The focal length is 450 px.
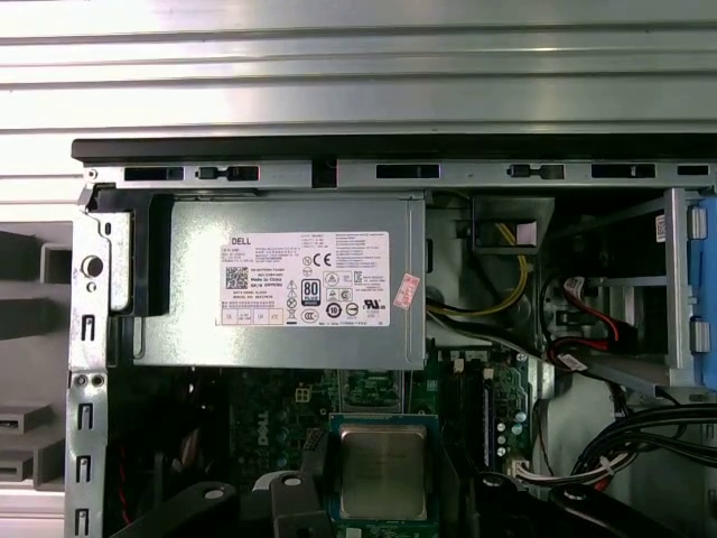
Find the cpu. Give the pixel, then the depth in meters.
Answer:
[383, 472], 0.151 meters

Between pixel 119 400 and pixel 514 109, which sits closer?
pixel 119 400

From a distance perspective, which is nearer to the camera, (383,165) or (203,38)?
(383,165)

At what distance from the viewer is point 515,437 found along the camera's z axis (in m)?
0.329

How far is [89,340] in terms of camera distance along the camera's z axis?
0.191 meters

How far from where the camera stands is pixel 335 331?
0.200 m

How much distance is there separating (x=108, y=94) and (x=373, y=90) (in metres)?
0.226

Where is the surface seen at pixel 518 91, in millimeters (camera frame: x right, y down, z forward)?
(131, -149, 358)

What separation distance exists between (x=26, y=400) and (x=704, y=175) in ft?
1.570

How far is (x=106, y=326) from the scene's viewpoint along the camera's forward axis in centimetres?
19.2

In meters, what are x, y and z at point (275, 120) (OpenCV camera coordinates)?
(-0.068, -0.128, 0.366)

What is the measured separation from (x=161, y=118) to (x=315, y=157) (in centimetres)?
24.5

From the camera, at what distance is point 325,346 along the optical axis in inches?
7.88

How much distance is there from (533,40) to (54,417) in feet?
1.632

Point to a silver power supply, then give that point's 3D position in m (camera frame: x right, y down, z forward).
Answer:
(281,281), at (-0.034, 0.003, 0.202)

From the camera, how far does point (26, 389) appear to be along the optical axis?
0.361m

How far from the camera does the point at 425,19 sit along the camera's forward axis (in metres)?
0.361

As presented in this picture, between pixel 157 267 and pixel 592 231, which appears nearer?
pixel 157 267

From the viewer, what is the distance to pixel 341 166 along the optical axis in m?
0.192
